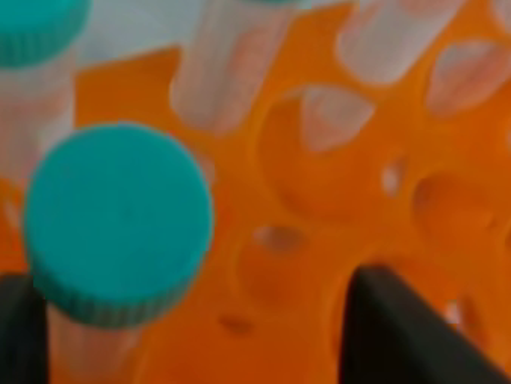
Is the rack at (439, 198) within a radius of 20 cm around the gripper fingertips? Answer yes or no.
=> yes
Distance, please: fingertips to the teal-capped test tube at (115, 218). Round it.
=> about 4 cm
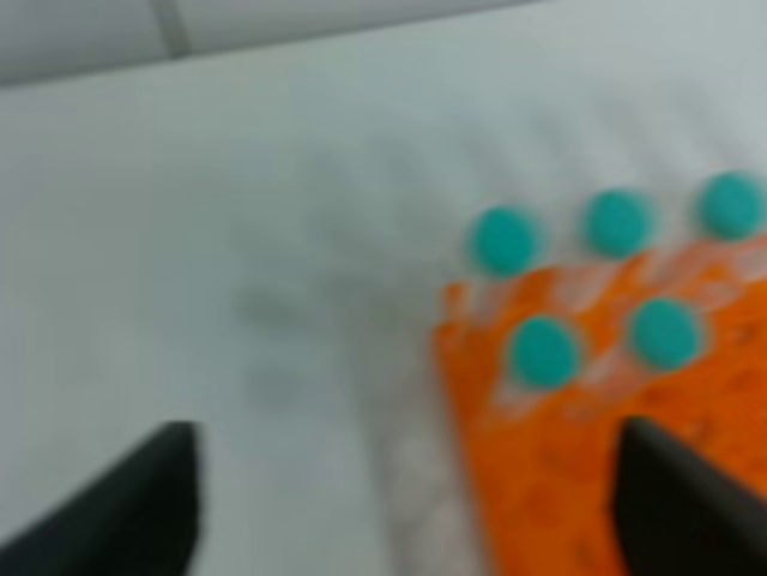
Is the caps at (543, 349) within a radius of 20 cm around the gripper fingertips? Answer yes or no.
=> yes
